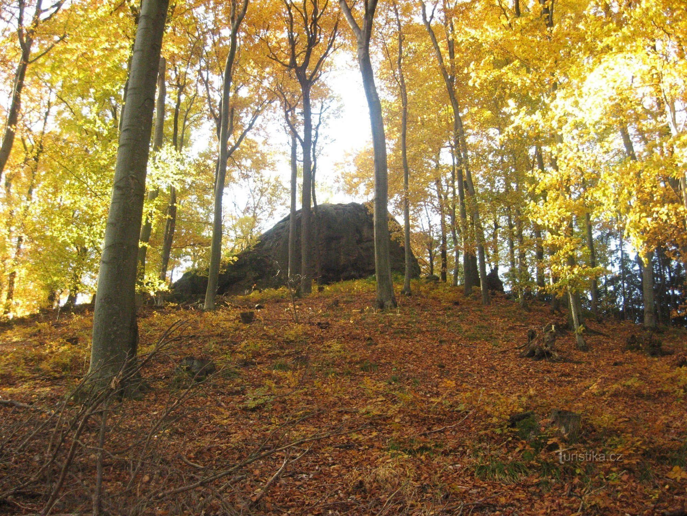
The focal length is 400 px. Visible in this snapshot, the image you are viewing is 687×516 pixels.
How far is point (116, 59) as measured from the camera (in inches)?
376

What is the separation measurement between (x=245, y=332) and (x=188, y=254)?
10330mm

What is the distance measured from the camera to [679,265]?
21688 millimetres

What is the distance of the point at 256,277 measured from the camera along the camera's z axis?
19.4 m

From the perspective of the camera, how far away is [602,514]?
117 inches

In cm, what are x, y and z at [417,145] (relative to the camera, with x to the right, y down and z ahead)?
(336, -506, 1803)

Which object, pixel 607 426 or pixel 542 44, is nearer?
pixel 607 426

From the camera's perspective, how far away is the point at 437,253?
25.0m

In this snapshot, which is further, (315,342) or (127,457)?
(315,342)

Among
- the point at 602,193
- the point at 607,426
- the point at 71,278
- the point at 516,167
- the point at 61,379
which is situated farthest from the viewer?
the point at 516,167

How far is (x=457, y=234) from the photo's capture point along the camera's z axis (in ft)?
57.3

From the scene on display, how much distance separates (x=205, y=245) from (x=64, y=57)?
9.17m

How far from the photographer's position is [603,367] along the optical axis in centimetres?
766

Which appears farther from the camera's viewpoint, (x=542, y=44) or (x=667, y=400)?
(x=542, y=44)

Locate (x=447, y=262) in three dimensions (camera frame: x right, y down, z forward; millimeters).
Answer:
(6336, 283, 24359)

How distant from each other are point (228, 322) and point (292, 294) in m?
1.55

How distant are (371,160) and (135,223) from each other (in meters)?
16.6

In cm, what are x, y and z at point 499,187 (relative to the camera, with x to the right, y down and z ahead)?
(567, -255, 1455)

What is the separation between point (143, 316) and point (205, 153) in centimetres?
1036

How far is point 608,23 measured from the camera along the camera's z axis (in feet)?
23.1

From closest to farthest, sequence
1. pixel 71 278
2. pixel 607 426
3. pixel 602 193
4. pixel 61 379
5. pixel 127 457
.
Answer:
pixel 127 457 < pixel 607 426 < pixel 61 379 < pixel 602 193 < pixel 71 278

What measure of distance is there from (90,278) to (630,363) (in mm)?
13488

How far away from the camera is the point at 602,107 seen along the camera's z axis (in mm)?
6977
